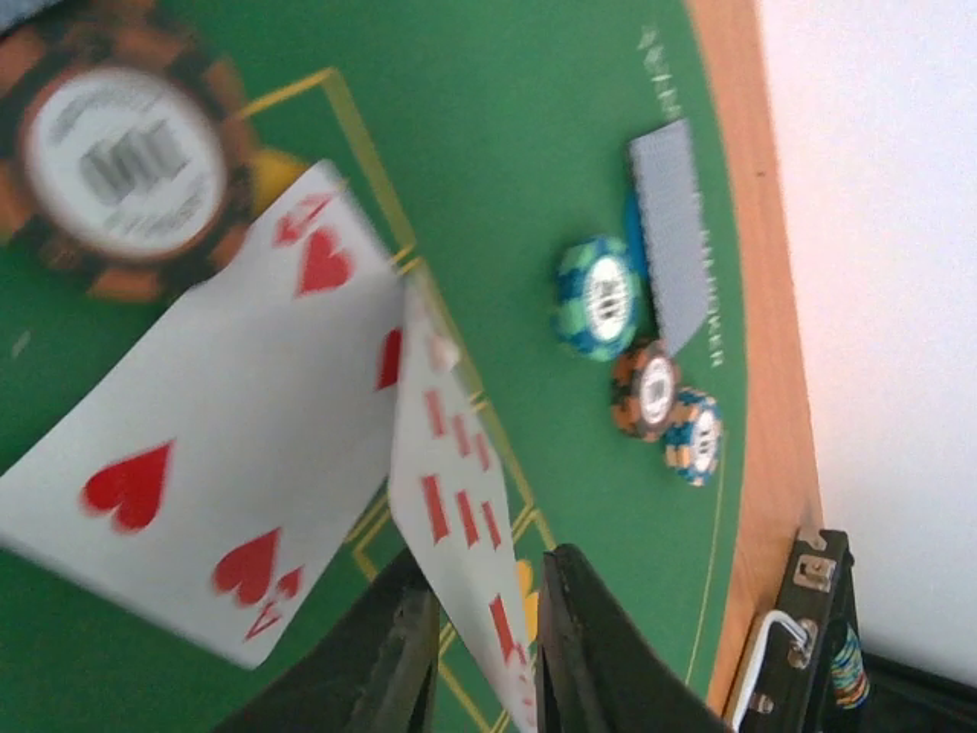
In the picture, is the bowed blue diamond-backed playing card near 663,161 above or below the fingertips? The bowed blue diamond-backed playing card near 663,161 appears above the fingertips in the picture.
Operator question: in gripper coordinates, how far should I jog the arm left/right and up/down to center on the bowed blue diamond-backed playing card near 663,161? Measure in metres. You'd move 0.065 metres right and 0.042 metres up.
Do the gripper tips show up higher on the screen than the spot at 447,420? No.
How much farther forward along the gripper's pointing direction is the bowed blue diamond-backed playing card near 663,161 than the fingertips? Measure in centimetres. Something like 18.1 centimetres.
